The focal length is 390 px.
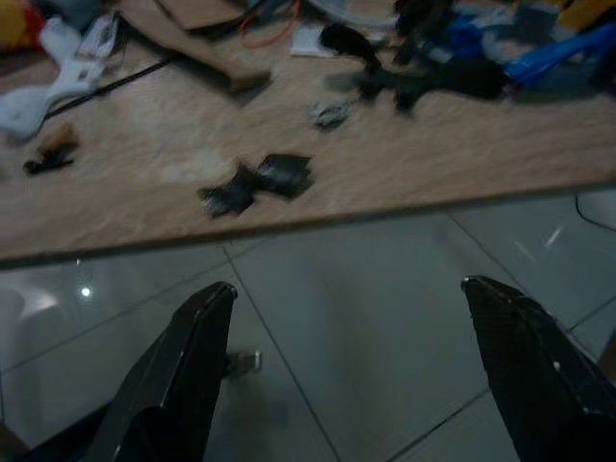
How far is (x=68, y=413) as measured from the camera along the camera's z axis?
2.828ft

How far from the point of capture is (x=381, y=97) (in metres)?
0.245

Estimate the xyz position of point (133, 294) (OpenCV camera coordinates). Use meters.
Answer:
(-0.484, 0.167, 1.054)

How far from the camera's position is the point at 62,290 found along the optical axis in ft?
3.533

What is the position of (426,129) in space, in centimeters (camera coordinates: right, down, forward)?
(6.5, -5.9, 22.5)

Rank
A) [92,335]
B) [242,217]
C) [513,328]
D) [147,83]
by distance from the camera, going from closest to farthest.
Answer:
[513,328]
[242,217]
[147,83]
[92,335]

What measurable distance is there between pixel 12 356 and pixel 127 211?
1.054 m

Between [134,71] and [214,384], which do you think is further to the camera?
[134,71]

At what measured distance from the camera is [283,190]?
0.196m

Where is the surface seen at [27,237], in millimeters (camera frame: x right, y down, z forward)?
(-130, 2, 178)

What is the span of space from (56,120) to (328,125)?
0.542ft

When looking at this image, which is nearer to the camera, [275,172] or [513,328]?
[513,328]

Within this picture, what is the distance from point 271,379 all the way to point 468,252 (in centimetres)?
60.7

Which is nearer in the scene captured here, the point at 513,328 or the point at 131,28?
the point at 513,328

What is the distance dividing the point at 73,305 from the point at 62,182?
1.008m

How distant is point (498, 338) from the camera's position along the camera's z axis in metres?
0.093

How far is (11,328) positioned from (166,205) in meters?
1.116

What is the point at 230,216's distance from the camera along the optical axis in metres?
0.183

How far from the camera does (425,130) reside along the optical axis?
22.5 centimetres

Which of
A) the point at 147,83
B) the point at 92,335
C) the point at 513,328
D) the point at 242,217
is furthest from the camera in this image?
the point at 92,335

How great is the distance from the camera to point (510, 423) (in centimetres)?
8.5

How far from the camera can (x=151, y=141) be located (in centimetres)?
22.0

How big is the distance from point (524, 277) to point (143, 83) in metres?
1.007
